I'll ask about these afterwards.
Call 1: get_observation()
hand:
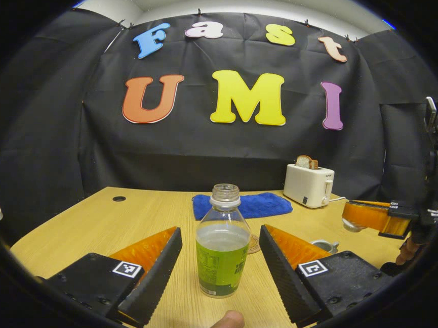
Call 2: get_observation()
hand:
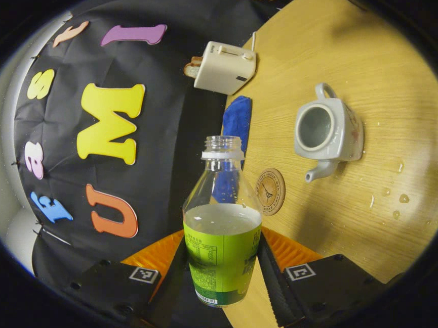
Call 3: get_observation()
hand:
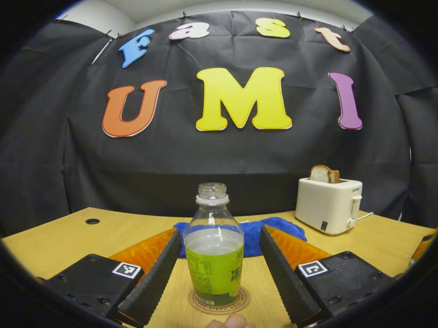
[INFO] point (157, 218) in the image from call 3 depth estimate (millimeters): 471
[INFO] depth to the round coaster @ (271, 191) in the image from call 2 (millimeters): 233
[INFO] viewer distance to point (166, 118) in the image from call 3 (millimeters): 517
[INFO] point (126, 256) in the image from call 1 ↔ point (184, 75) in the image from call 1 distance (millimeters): 759
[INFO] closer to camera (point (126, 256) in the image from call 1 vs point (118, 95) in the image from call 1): point (126, 256) in the image from call 1
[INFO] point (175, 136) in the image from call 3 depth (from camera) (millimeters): 509
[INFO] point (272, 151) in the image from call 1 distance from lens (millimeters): 647
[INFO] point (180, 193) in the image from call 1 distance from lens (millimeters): 616
